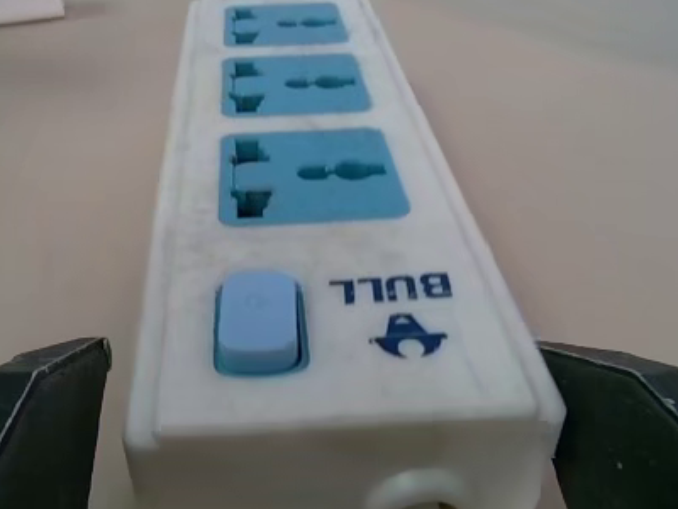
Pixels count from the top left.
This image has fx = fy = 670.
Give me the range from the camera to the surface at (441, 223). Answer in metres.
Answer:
0.109 m
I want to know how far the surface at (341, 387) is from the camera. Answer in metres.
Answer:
0.082 m
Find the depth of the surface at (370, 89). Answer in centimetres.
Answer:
14.7 cm
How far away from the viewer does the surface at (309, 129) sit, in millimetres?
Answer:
132 mm
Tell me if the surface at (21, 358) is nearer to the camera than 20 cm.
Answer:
yes
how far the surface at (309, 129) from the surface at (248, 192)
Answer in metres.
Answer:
0.024 m
